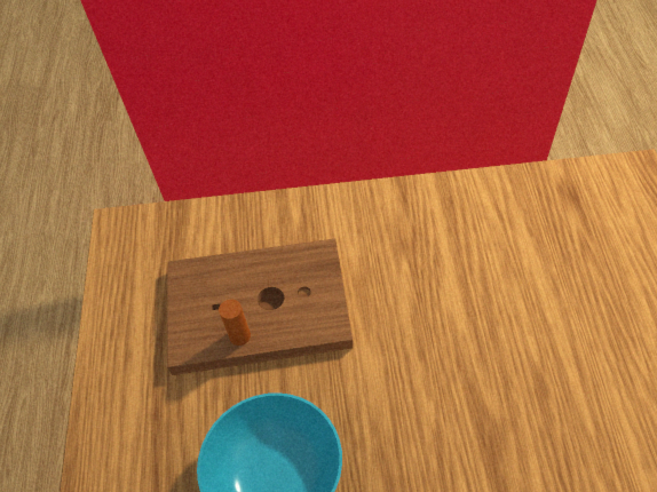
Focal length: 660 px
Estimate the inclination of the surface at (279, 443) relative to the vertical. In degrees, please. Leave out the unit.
81

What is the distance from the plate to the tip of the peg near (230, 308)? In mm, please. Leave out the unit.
64

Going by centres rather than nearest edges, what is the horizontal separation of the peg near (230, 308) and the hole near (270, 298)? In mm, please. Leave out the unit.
61

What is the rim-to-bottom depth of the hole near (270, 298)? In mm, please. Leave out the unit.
18

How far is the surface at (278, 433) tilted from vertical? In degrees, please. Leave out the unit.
55

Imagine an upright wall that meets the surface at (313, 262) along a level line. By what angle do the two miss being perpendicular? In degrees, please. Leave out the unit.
0

